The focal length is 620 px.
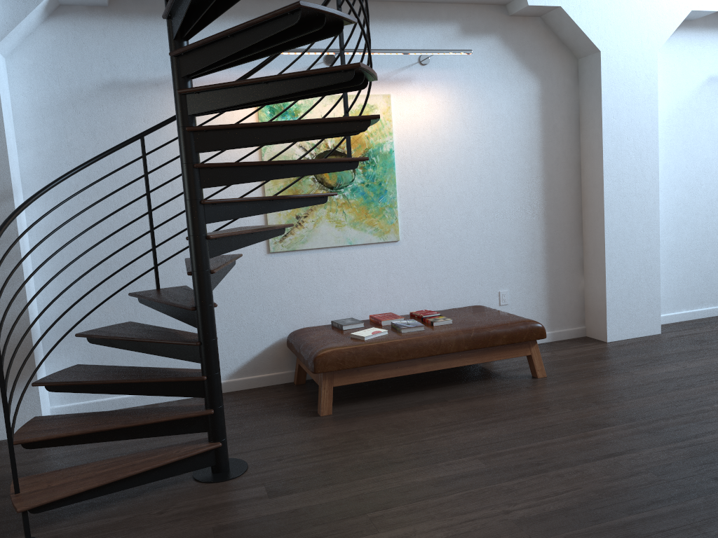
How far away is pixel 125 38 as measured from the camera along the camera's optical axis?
175 inches

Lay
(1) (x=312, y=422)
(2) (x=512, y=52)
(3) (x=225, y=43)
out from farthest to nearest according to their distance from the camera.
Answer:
(2) (x=512, y=52), (1) (x=312, y=422), (3) (x=225, y=43)

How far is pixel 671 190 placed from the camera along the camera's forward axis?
603 centimetres

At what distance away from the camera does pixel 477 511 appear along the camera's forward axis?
9.23ft

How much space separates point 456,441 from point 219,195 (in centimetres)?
252

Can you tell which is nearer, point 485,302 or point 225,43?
point 225,43

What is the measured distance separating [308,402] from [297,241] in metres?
1.27

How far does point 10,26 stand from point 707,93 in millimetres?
6004

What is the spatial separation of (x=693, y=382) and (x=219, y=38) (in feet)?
12.5

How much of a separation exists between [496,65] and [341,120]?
2692mm

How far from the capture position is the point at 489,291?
217 inches

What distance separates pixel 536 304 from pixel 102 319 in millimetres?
3669

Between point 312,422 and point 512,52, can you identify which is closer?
point 312,422

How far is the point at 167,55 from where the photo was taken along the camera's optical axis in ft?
14.9

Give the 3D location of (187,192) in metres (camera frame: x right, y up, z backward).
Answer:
(-0.89, 0.40, -3.21)

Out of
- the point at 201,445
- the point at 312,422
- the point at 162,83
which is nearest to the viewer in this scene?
the point at 201,445

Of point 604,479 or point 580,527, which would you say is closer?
point 580,527

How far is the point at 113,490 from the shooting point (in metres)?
3.04

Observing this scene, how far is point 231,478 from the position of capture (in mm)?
3313

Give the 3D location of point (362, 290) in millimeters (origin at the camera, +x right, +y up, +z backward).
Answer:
(26, -177, -5149)

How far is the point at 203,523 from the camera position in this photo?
2.87m

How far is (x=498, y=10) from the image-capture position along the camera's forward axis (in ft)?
17.4

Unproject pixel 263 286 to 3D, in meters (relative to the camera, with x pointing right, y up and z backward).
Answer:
(-0.75, -0.14, -4.90)
